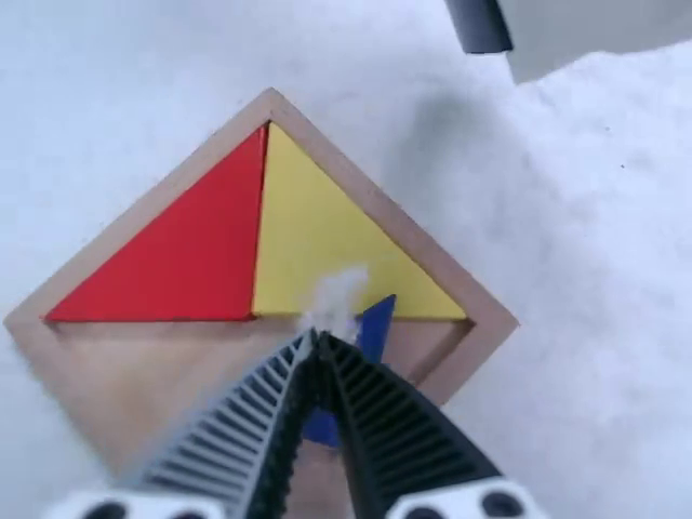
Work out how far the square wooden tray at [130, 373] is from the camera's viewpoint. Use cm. The camera is 16.8 cm from the square wooden tray at [130, 373].
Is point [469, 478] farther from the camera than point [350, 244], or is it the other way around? That's point [350, 244].
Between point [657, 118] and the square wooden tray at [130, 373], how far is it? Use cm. Around 20.9 cm.
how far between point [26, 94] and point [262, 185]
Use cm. roughly 11.0 cm
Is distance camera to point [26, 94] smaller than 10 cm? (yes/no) No.
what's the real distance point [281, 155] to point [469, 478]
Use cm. approx 12.9 cm
